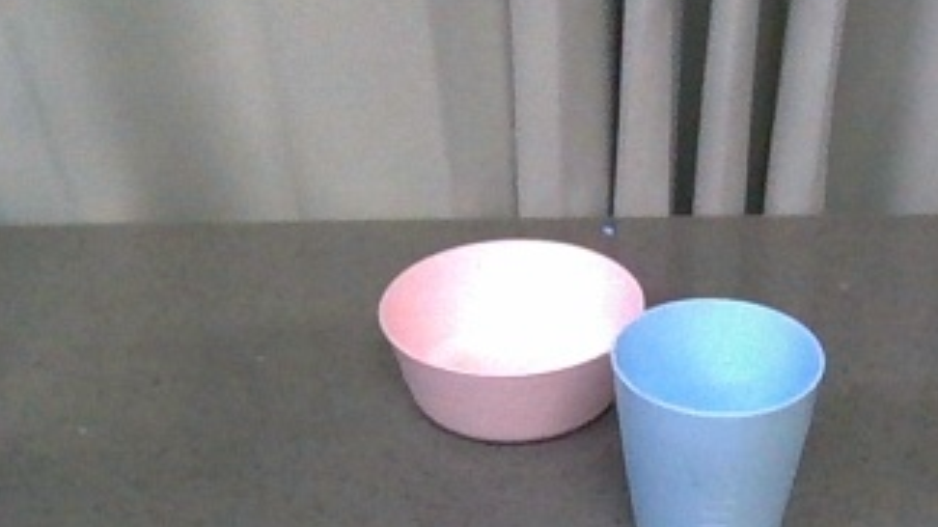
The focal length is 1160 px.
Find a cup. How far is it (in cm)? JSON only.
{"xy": [719, 377], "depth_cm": 45.9}
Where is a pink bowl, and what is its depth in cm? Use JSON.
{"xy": [499, 328], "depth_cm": 58.0}
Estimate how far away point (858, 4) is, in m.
0.637
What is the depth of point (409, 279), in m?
0.553
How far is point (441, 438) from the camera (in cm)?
51.4
